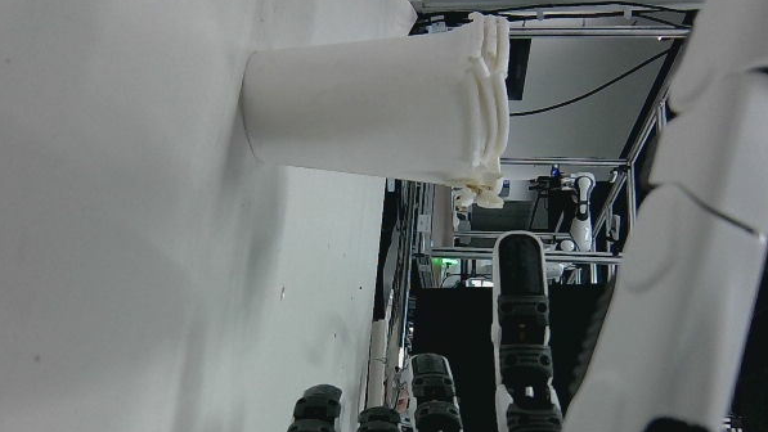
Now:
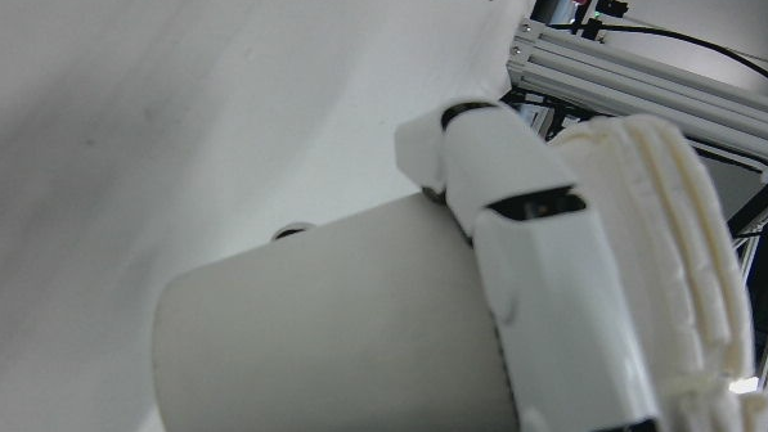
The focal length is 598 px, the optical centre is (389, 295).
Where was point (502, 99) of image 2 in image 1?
[414, 27]
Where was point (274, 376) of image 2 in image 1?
[407, 43]
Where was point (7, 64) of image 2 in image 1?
out of view
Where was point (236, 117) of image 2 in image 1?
[302, 12]
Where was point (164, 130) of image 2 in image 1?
[285, 11]
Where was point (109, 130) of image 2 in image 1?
[273, 6]
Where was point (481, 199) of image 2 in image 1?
out of view
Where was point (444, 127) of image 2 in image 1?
out of view
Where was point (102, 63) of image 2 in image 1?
out of view
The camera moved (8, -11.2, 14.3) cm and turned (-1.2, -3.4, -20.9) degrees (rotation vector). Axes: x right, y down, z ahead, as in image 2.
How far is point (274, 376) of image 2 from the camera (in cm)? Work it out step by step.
Same point in image 1: (407, 43)
Lens distortion: small
Corrected for the turn = (407, 43) rotated by (1.2, 3.4, 20.9) degrees = (535, 56)
Disparity in y = 56 - 376 = -320 px
Pixels from centre = 56 - 295 = -239 px
Depth = (focal length * move down - pixels from centre * move ahead) / disparity = (598 * (-11.2) - (-239) * 14.3) / (-320) = (-6697.6 - (-3417.7)) / (-320) = -3279.9 / (-320) = 10.2 cm
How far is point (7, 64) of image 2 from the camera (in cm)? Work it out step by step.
Same point in image 1: out of view, so can't triangulate
Depth by eye ~ 10.8 cm
